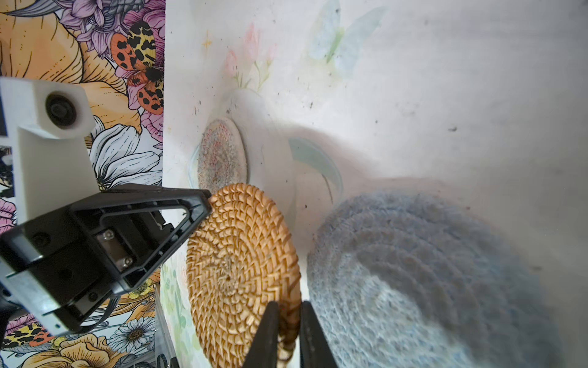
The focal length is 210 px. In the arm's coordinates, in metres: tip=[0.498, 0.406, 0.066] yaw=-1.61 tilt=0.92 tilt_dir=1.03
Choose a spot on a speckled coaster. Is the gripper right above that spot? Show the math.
Speckled coaster: pixel (221, 159)
Where the gripper would land: (335, 284)
Offset right in the picture ≈ -0.144 m
Offset up in the picture ≈ 0.076 m
Picture right, in the arm's axes = (cos(yaw), sin(yaw)) = (cos(-1.61), sin(-1.61)) = (-0.039, -0.999)
Picture up, in the arm's axes = (-sin(yaw), cos(yaw)) = (0.999, -0.039)
Move = offset right × picture right + offset up × picture up = -0.144 × (-0.039, -0.999) + 0.076 × (0.999, -0.039) = (0.082, 0.141) m
Target = tip + move = (0.498, 0.406) + (0.082, 0.141) = (0.580, 0.547) m
Length of the move = √(0.082² + 0.141²) = 0.163 m
Lined up (within 0.02 m)? 0.163 ≥ 0.02, so no
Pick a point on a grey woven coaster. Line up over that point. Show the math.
Grey woven coaster: pixel (413, 270)
Where the gripper would land: (335, 284)
Offset right in the picture ≈ 0.039 m
Offset up in the picture ≈ 0.021 m
Picture right, in the arm's axes = (cos(yaw), sin(yaw)) = (cos(-1.61), sin(-1.61)) = (-0.039, -0.999)
Picture up, in the arm's axes = (-sin(yaw), cos(yaw)) = (0.999, -0.039)
Move = offset right × picture right + offset up × picture up = 0.039 × (-0.039, -0.999) + 0.021 × (0.999, -0.039) = (0.019, -0.040) m
Target = tip + move = (0.498, 0.406) + (0.019, -0.040) = (0.517, 0.366) m
Length of the move = √(0.019² + (-0.040)²) = 0.044 m
Lined up to begin with (within 0.02 m)? 0.044 ≥ 0.02, so no
